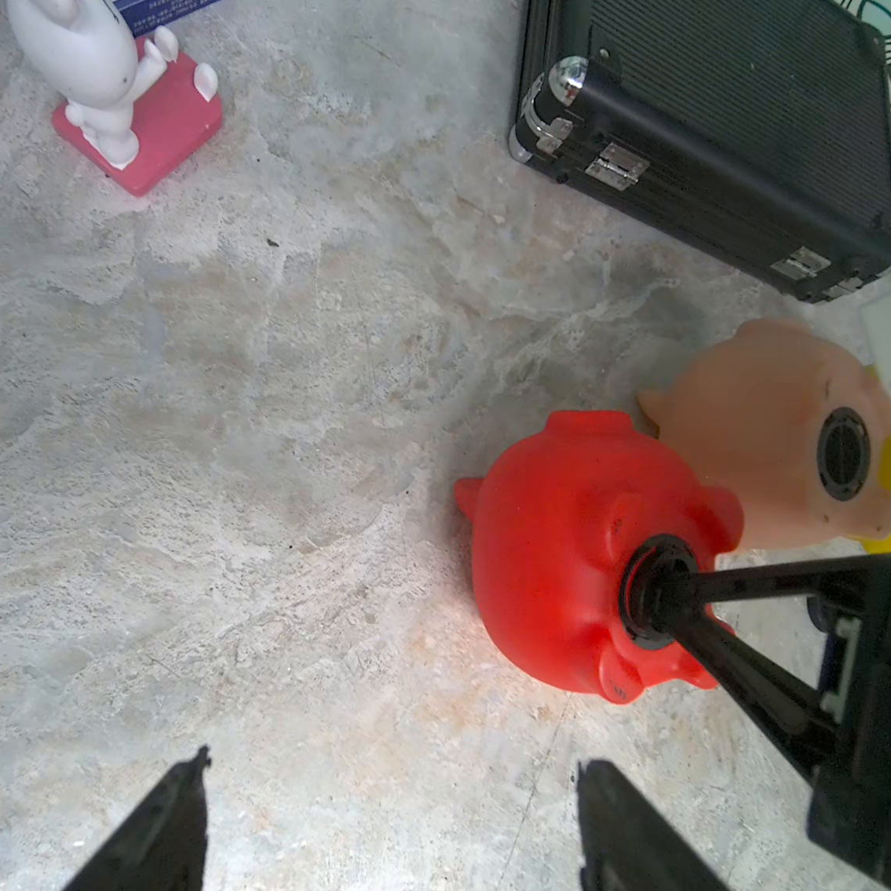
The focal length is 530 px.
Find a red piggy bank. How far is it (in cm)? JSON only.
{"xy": [586, 488], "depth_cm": 21.2}
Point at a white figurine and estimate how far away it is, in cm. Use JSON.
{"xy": [78, 44], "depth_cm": 19.1}
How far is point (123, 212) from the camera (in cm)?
26.6
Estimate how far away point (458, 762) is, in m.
0.27
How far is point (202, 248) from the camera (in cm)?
27.6
